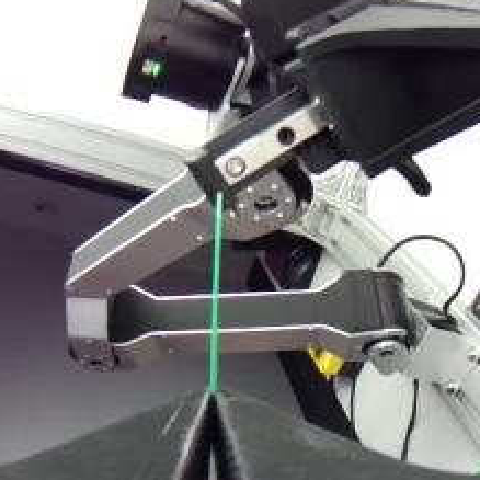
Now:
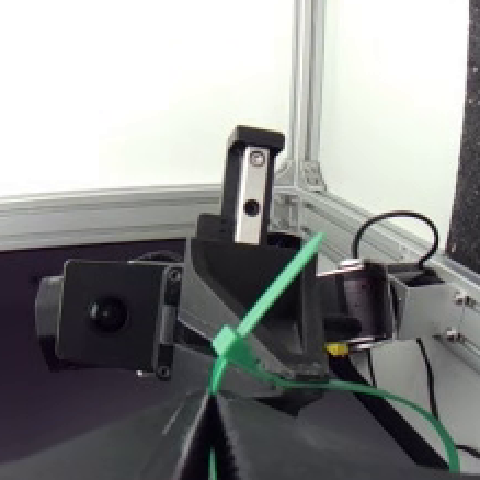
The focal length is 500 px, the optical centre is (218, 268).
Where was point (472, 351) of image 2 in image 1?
[467, 410]
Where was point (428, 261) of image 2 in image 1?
[451, 308]
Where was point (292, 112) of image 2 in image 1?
hidden
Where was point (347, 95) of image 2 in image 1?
hidden
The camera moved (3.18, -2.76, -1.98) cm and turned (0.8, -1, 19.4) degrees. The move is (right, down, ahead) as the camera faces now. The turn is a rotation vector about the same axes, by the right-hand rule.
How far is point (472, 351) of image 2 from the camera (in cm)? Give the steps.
Match in image 1: (467, 410)
Lens distortion: too large to triangulate
Depth ≈ 43.5 cm
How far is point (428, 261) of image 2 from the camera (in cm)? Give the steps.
Match in image 1: (451, 308)
Lens distortion: too large to triangulate
Depth ≈ 49.3 cm
